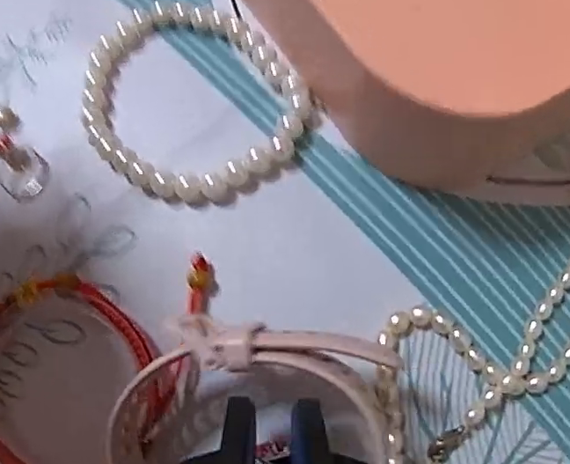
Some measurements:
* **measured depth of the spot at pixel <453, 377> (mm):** 141
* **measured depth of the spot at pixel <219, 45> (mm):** 177
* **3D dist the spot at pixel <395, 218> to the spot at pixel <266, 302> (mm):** 44
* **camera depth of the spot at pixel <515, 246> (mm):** 151
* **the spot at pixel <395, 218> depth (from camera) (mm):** 155
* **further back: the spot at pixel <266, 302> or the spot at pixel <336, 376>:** spot at pixel <266, 302>
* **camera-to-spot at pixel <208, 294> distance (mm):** 151
